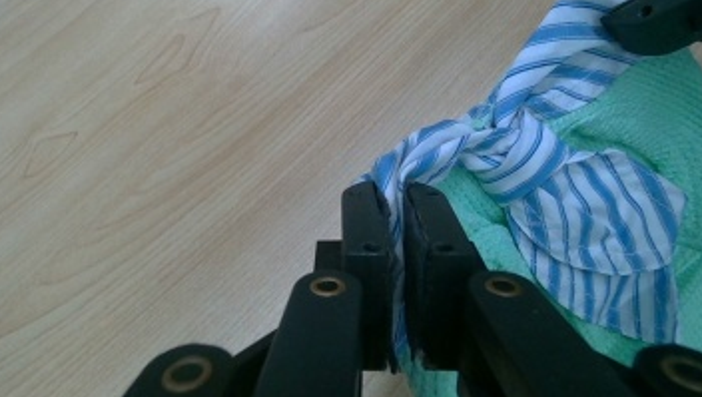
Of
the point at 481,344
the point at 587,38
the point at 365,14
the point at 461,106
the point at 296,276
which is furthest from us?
the point at 365,14

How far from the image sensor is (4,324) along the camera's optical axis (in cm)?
17.9

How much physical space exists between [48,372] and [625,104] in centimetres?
22.6

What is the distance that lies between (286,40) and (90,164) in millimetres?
114

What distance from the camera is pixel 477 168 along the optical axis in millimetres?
110

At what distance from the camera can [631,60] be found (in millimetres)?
123

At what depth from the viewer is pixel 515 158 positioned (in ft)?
0.356

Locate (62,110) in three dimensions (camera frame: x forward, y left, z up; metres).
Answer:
(0.216, 0.146, 0.045)

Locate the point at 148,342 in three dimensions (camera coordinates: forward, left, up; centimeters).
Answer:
(17.3, 8.2, -5.8)

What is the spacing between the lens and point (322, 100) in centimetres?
21.0

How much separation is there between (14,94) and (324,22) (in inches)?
6.53

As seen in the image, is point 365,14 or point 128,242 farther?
point 365,14

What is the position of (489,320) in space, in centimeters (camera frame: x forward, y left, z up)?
(6.2, -2.0, -1.7)

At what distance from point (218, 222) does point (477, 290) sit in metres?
0.145

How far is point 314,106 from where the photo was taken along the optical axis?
0.685ft

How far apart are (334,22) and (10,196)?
179mm

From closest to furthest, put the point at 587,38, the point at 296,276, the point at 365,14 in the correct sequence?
the point at 587,38, the point at 296,276, the point at 365,14

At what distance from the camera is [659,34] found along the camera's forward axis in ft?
0.396

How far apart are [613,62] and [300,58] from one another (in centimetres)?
14.4

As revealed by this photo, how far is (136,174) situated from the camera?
0.201m

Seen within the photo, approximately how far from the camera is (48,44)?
23.2 cm

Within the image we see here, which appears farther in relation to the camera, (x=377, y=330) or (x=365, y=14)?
(x=365, y=14)

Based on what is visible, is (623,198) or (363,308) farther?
(623,198)
